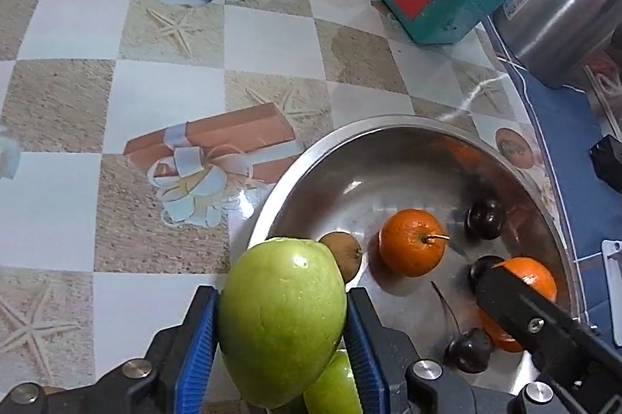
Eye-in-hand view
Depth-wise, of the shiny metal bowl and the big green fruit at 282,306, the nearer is the big green fruit.
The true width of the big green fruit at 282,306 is 3.6 centimeters.
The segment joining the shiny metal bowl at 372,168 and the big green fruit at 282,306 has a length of 13.7 centimeters.
